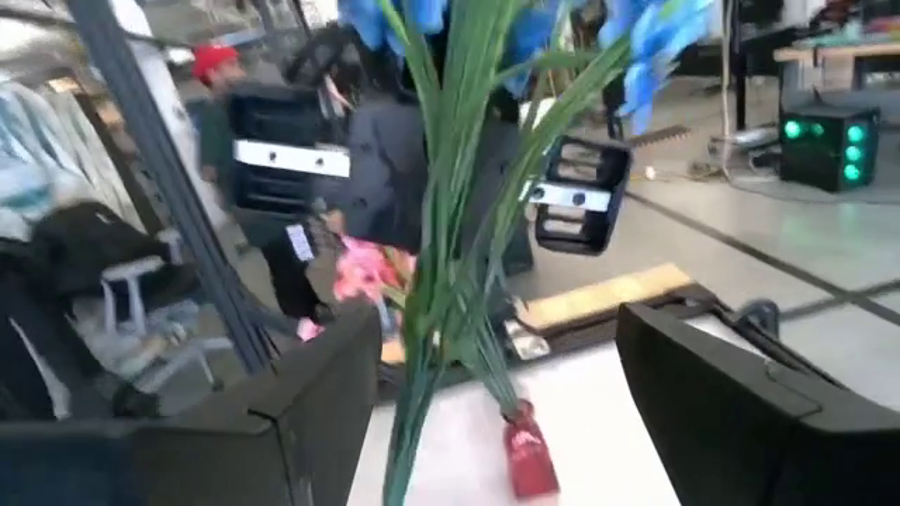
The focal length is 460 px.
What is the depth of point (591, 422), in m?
0.607
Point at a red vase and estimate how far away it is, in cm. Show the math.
Location: (532, 472)
Edge pixels: (507, 454), (547, 445)
Apparent size = sqrt((547 - 507)^2 + (454 - 445)^2) = 41 px
Physical size: about 4.7 cm
Depth = focal length * physical size / apparent size = 460 * 4.7 / 41 = 52.7 cm
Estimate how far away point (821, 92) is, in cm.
288.3
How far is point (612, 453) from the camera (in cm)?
55.3
